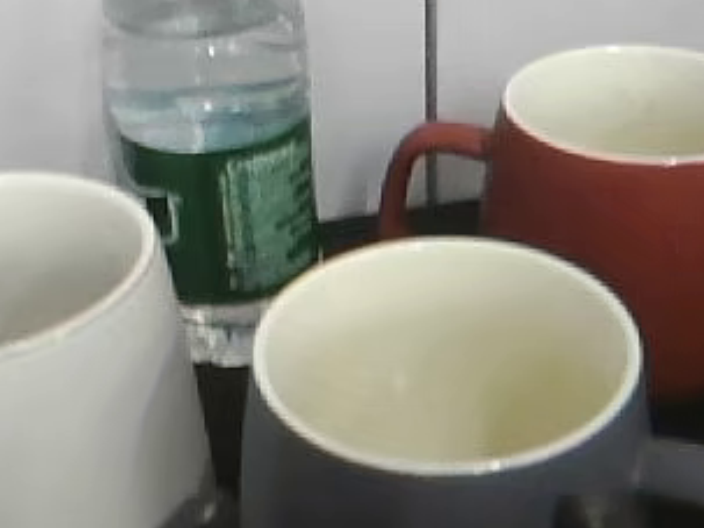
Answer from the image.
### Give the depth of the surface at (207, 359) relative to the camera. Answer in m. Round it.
0.35 m.

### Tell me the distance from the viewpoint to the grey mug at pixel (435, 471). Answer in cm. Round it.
19 cm.

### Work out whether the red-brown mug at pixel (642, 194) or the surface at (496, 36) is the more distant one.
The surface at (496, 36).

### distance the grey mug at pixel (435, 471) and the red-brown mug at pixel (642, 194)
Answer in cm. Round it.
12 cm.

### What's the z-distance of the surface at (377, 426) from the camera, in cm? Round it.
26 cm.

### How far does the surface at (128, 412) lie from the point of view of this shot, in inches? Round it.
10 in.

